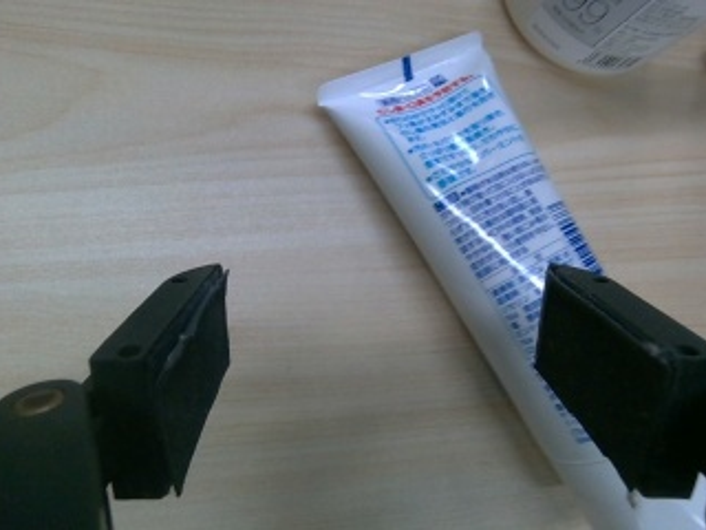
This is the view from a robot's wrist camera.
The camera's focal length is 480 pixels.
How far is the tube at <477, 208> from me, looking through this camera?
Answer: Looks like 136 mm.
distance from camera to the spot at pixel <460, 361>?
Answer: 156 mm.
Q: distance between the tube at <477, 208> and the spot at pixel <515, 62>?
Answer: Somewhere around 74 mm.
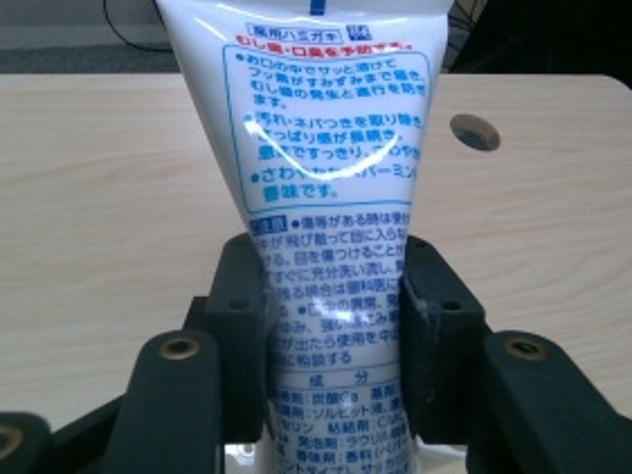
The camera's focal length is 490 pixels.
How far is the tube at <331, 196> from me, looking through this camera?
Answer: Looks like 88 mm.
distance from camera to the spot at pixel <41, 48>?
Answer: 1284 mm.
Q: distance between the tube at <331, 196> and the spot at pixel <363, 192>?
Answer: Somewhere around 6 mm.
